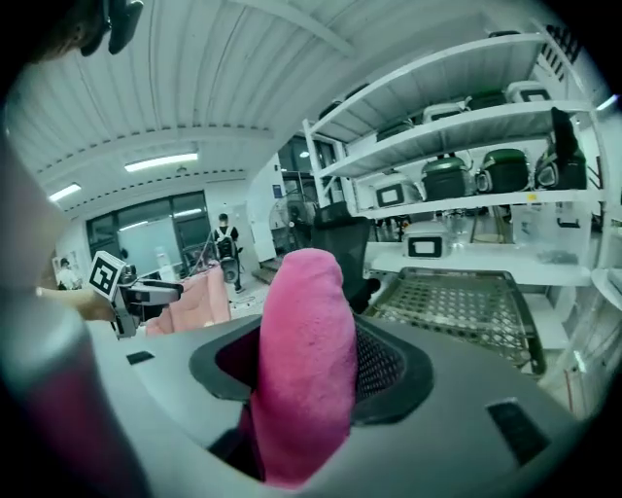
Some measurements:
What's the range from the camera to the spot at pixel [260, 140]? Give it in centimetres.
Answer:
Approx. 222.2 cm
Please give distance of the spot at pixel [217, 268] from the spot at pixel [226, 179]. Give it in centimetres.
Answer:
Approx. 350.1 cm
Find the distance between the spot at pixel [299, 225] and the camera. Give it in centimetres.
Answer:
Approx. 183.7 cm
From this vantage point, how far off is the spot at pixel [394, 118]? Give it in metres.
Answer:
Approx. 0.972 m
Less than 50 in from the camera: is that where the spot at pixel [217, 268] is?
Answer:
Yes
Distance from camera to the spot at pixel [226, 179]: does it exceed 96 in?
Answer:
Yes
